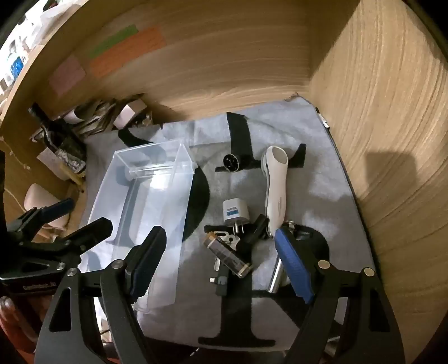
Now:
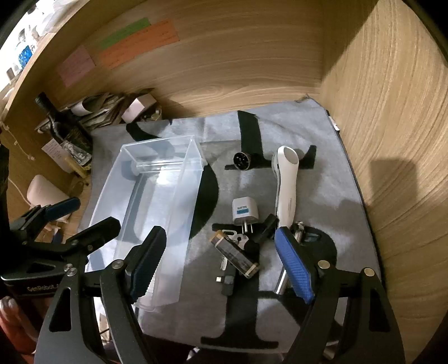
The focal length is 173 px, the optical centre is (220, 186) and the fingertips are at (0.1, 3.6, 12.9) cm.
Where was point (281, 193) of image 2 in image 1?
[270, 193]
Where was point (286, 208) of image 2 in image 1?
[276, 208]
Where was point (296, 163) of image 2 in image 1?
[285, 162]
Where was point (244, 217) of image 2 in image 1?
[234, 219]
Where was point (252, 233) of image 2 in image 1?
[243, 234]
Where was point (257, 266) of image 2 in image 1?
[249, 265]
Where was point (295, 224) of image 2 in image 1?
[286, 223]
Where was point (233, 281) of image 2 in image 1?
[226, 282]
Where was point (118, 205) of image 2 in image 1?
[113, 211]
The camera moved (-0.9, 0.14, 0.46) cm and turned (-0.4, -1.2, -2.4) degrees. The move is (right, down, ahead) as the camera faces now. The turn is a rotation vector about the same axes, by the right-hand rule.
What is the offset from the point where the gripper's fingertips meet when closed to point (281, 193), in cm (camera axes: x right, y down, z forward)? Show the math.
Match in image 1: (270, 193)
Lens distortion: small
With the camera's turn undone = (270, 193) rotated by (0.4, 1.2, 2.4) degrees = (274, 194)
Shift in x = 274 - 281 = -7 px, too small to triangulate
Depth by eye ≈ 23.3 cm
Right of the camera ≈ 8.6 cm
Down from the camera ≈ 1.0 cm
From the fingertips = (right, down, depth) - fingertips = (8.6, 1.0, 23.3) - (0.1, 3.6, 12.9) = (8.5, -2.6, 10.4) cm
Is that point where the fingertips would close? no
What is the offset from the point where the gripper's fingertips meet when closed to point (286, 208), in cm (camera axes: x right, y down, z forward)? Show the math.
Match in image 1: (276, 208)
Lens distortion: small
With the camera's turn undone = (276, 208) rotated by (0.4, 1.2, 2.4) degrees = (279, 209)
Shift in x = 279 - 286 = -7 px, too small to triangulate
Depth by eye ≈ 22.3 cm
Right of the camera ≈ 9.0 cm
Down from the camera ≈ 3.0 cm
From the fingertips = (right, down, depth) - fingertips = (9.0, 3.0, 22.3) - (0.1, 3.6, 12.9) = (8.9, -0.6, 9.4) cm
Is that point where the fingertips would close? no
